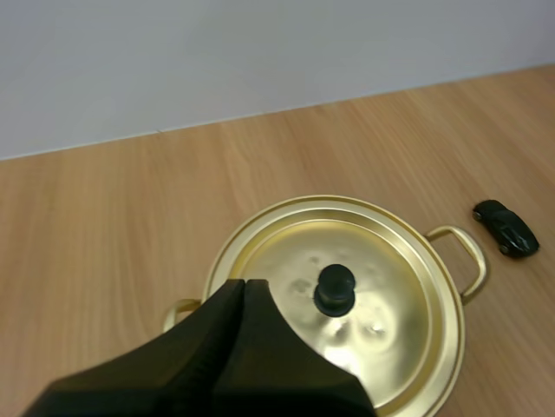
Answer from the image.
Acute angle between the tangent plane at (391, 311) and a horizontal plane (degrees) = 8
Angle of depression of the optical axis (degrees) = 54
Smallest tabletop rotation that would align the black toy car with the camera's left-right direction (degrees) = 68
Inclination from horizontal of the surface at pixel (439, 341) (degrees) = 29
